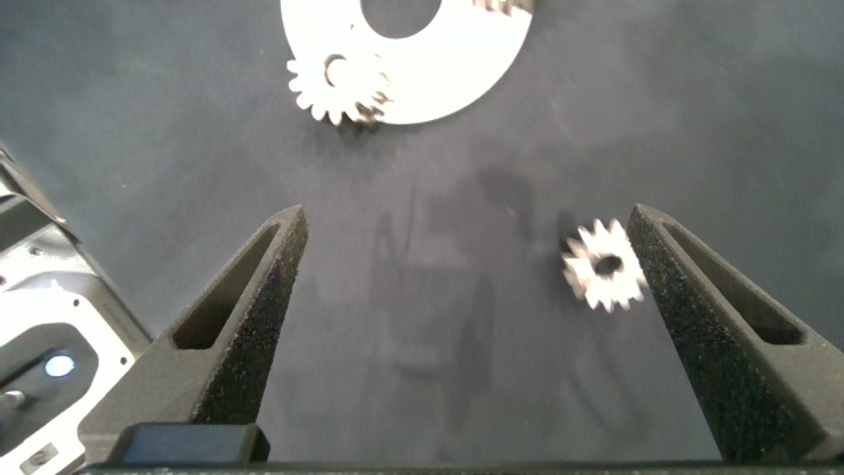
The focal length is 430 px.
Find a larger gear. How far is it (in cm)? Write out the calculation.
Pixel: (336, 90)
Endpoints: (338, 54), (338, 124)
Apparent size = 124 - 54 = 70 px
Real size ≈ 3.9 cm
Distance from the camera = focal length · real size / apparent size = 430 · 3.9 / 70 = 24.0 cm
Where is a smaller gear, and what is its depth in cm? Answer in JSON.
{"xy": [604, 265], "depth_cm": 20.9}
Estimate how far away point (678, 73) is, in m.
0.215
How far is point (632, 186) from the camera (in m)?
0.223
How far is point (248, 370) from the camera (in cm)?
8.5
